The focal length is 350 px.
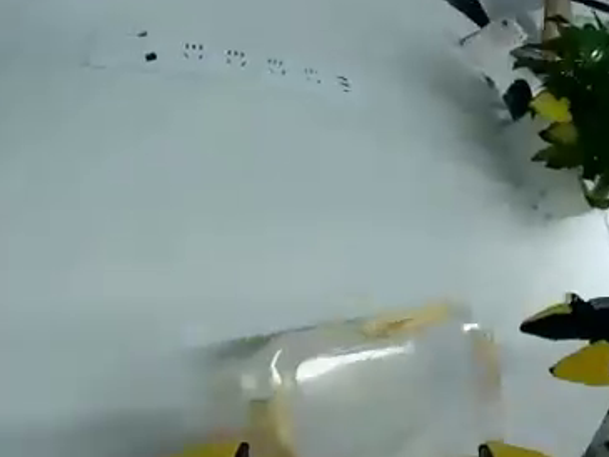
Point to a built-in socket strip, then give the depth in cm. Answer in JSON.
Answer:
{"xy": [227, 57], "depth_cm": 30.4}

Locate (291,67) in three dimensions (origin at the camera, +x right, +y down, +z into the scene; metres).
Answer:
(-0.019, -0.167, 0.341)

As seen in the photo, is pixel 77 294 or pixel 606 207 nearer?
pixel 77 294

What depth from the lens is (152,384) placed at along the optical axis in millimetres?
179

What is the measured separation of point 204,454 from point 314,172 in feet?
0.808

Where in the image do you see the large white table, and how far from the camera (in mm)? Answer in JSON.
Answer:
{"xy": [169, 169], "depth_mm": 236}

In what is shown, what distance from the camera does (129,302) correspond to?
0.627 feet

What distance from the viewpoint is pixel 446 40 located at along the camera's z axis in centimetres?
64.1

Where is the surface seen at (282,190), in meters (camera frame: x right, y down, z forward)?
(-0.017, -0.030, 0.278)

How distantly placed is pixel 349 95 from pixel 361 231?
165 millimetres

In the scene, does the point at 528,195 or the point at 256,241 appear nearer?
the point at 256,241

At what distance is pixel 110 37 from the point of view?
9.76 inches

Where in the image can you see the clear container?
(367, 412)

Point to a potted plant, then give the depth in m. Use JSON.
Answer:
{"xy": [601, 110], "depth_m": 0.346}

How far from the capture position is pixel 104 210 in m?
0.203

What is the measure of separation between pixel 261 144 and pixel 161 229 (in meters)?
0.111

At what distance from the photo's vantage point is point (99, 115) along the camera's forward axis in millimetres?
222

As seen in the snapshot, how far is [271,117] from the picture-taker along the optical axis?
30.1 cm

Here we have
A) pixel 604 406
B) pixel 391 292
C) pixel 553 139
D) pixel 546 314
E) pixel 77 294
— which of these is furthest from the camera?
pixel 604 406

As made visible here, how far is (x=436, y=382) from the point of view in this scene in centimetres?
27.9

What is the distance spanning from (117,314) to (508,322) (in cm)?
41.4
